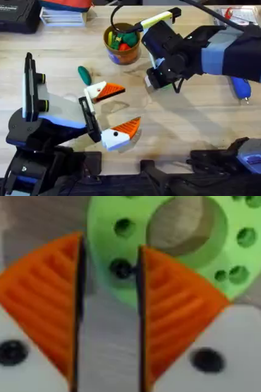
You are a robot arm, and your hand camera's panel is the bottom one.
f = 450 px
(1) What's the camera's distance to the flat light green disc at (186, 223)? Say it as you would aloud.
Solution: Twenty-two centimetres.
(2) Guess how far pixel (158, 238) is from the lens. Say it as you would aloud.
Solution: Twenty-two centimetres.
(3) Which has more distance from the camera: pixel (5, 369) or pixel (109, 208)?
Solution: Pixel (109, 208).
